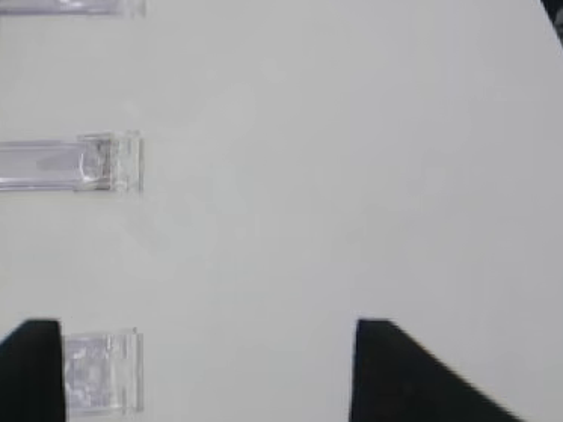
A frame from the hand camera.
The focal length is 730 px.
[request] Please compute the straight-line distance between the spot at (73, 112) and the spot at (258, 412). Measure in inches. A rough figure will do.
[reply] 8
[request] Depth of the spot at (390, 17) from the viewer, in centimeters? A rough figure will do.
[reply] 50
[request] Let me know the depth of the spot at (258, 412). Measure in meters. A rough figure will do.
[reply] 0.33
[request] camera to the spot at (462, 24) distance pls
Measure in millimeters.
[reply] 504
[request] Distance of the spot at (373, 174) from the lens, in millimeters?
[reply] 422
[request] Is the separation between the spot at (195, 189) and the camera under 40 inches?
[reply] yes
